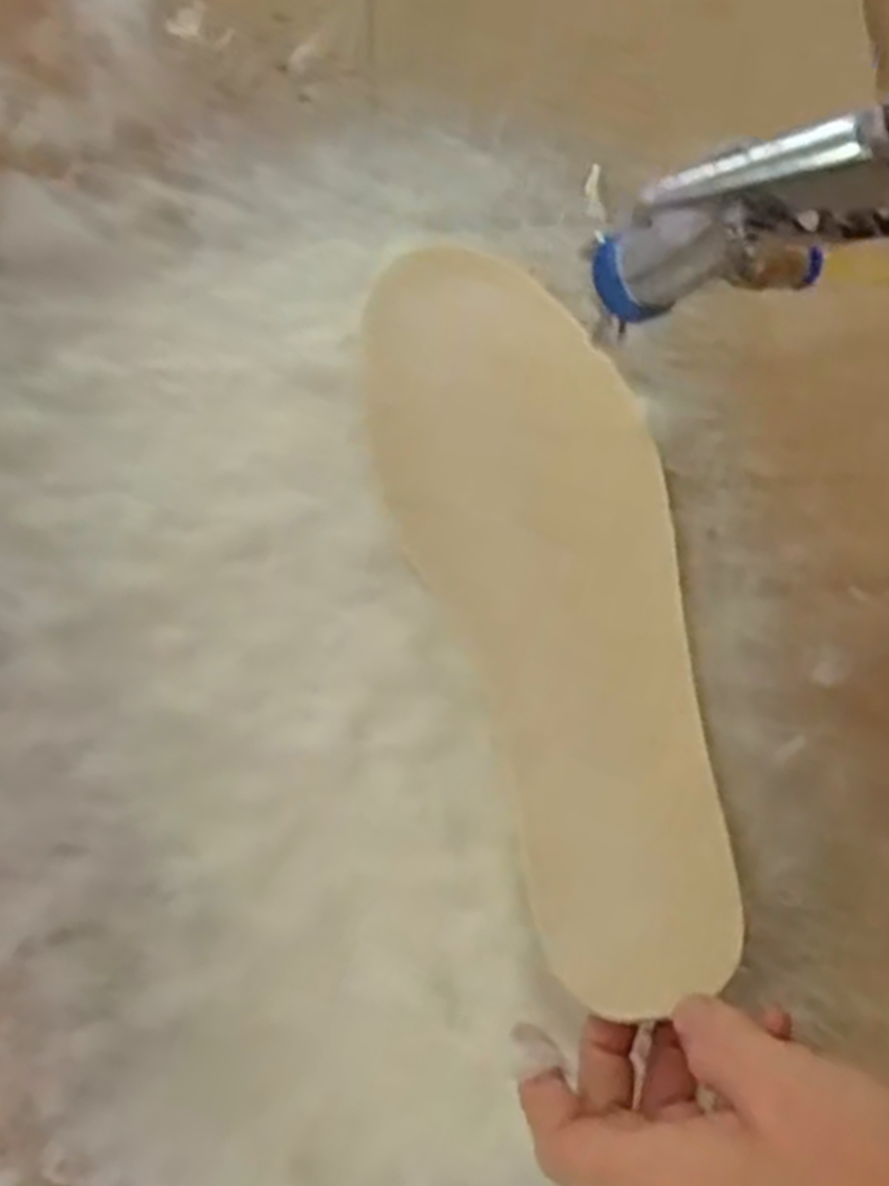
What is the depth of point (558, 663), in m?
0.399
